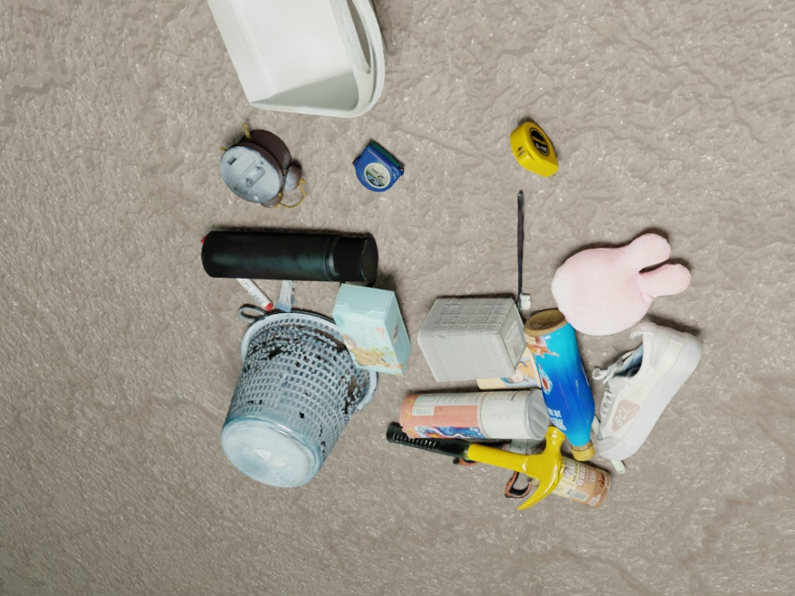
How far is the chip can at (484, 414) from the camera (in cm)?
121.6
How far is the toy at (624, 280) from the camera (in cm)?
99.9
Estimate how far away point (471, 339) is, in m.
1.06
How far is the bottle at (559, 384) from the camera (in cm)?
111.0
